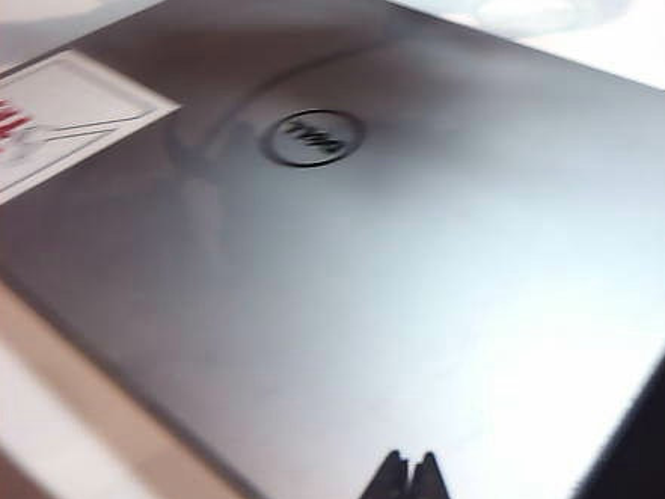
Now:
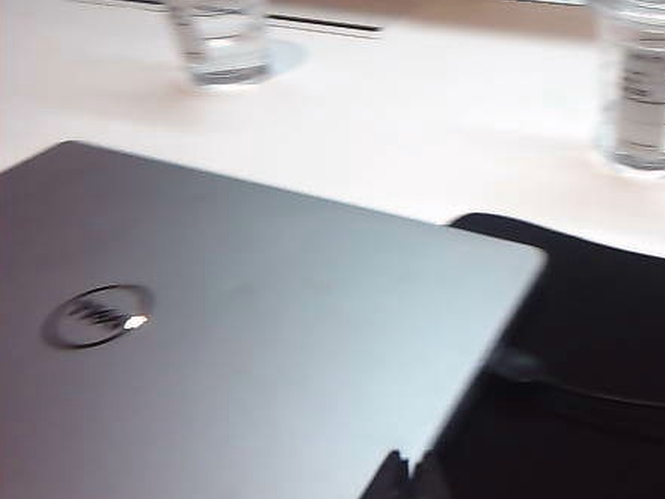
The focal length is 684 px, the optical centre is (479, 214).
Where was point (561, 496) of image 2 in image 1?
out of view
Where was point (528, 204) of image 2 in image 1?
out of view
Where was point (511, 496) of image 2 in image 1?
out of view
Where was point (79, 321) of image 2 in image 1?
[295, 140]
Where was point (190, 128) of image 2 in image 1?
out of view
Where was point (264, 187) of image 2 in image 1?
[470, 29]
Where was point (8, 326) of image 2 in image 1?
[223, 137]
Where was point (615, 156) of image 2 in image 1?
out of view
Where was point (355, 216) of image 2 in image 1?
[572, 70]
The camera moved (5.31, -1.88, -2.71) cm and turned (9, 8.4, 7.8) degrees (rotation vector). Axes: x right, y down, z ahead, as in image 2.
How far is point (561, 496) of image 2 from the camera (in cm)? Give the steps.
Same point in image 1: out of view, so can't triangulate
Estimated depth ≈ 23.7 cm
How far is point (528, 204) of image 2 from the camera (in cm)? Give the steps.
Same point in image 1: out of view, so can't triangulate
Estimated depth ≈ 40.2 cm
